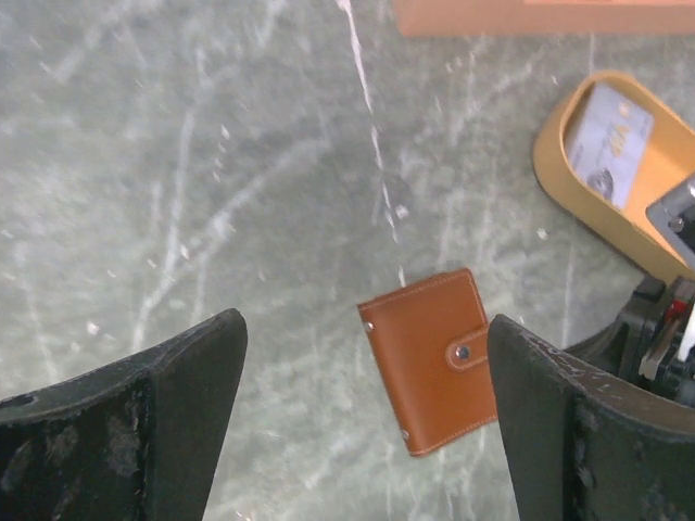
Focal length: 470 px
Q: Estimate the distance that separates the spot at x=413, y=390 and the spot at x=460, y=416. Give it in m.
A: They're about 0.038m apart.
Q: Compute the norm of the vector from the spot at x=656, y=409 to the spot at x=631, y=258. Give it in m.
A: Looks like 0.332m.
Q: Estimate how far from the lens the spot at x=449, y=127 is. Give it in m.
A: Approximately 0.346m.
